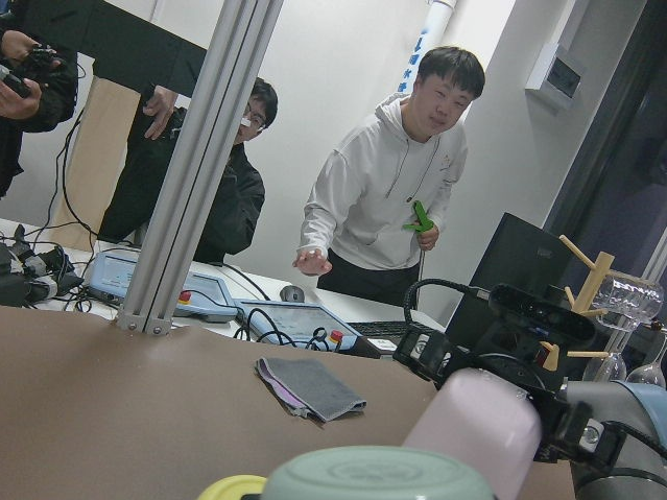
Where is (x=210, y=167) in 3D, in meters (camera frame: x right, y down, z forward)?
(-0.159, -0.106, 0.627)

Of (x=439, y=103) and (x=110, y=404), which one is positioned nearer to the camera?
(x=110, y=404)

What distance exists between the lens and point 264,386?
0.640 meters

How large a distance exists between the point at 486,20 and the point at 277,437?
98.03 inches

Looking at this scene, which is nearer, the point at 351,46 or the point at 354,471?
the point at 354,471

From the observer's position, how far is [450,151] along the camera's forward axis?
1.661 meters

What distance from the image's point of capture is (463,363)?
1.372 feet

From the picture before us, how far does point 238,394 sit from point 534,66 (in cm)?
252.7

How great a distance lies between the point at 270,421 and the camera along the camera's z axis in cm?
56.6

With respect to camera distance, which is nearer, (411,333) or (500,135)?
(411,333)

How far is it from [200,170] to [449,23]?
243.6cm

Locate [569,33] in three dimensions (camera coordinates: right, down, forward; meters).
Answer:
(1.220, -1.119, 2.512)

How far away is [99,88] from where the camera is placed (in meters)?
1.077

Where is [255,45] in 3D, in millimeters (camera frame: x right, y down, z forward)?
(-97, -253, 603)

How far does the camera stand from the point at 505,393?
1.222 feet

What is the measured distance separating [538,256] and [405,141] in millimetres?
598

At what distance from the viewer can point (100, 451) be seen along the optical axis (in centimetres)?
41.9

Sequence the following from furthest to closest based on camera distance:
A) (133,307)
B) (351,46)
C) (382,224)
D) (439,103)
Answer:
(351,46)
(382,224)
(439,103)
(133,307)

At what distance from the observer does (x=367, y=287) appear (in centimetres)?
180.0

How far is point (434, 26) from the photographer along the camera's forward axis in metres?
2.548

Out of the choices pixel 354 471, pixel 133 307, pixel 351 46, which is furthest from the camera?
pixel 351 46

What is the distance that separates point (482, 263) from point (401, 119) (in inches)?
27.51

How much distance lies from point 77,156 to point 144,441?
856 mm
